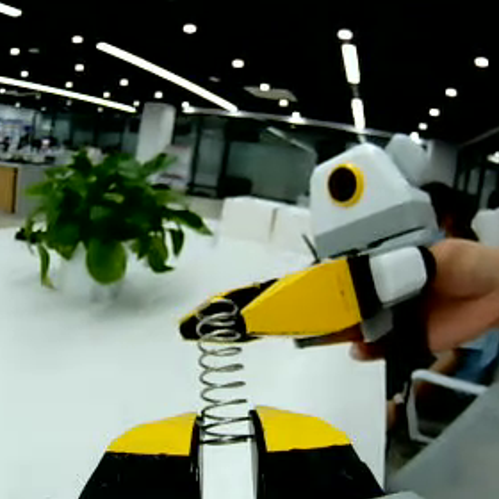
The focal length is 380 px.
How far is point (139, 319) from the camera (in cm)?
68.0
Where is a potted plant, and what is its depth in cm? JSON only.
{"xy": [102, 209], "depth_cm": 61.3}
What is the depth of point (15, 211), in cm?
438.6
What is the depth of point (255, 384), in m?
0.53
